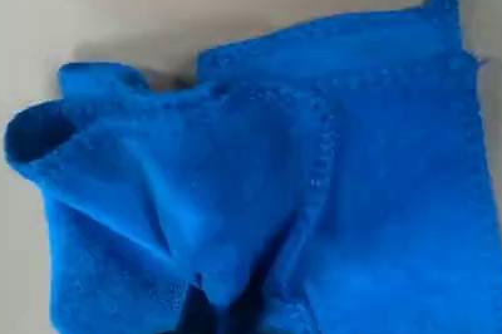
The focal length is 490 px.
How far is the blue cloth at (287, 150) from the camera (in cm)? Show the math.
Physical span ≈ 13.0 cm
Edges: (34, 182), (481, 127)
Span in pixels = sqrt((481 - 34)^2 + (182 - 127)^2) = 450 px
Distance = focal length * physical span / span in pixels = 490 * 13.0 / 450 = 14.2 cm
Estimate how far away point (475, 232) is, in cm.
14.6
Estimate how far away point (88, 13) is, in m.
0.15
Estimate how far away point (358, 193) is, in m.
0.15
